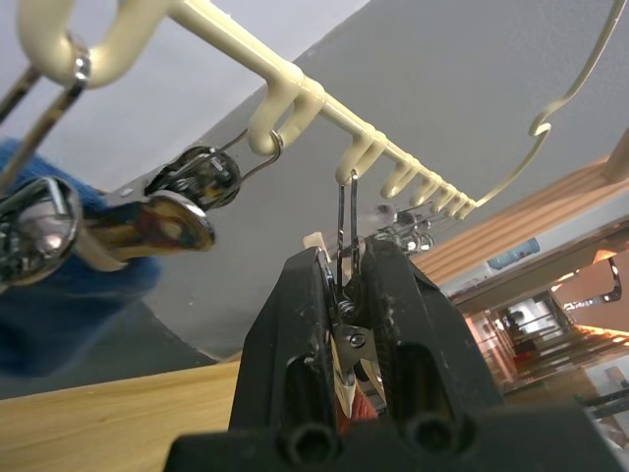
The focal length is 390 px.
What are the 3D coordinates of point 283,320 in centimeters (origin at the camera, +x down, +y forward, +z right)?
(1.6, 7.2, -0.6)

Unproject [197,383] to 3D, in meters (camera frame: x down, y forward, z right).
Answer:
(0.139, 0.356, -0.109)

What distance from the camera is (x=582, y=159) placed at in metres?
0.525

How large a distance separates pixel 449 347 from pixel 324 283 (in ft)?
0.110

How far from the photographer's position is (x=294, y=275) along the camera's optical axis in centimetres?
8.6

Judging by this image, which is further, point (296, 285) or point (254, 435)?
point (296, 285)

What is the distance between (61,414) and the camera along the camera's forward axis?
0.249 metres

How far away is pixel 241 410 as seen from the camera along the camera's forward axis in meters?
0.064

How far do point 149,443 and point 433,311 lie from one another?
11.75 inches

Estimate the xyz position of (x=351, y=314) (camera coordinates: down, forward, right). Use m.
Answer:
(0.019, 0.091, 0.009)

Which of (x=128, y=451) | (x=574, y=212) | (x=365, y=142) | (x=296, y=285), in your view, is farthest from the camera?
(x=574, y=212)

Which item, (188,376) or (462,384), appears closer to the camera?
(462,384)

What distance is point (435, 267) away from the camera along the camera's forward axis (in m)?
0.511

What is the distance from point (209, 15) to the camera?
3.47 inches

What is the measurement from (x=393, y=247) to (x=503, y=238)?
1.595 ft

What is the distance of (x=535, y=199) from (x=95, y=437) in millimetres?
551

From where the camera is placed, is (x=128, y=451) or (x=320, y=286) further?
(x=128, y=451)

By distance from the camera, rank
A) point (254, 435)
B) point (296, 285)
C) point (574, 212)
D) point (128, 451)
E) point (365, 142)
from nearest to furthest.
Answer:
point (254, 435) < point (296, 285) < point (365, 142) < point (128, 451) < point (574, 212)

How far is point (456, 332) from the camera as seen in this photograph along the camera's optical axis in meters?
0.068

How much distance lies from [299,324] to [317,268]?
0.076 ft

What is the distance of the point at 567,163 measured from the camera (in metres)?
0.533

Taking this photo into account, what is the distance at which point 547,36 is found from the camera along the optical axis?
0.608m
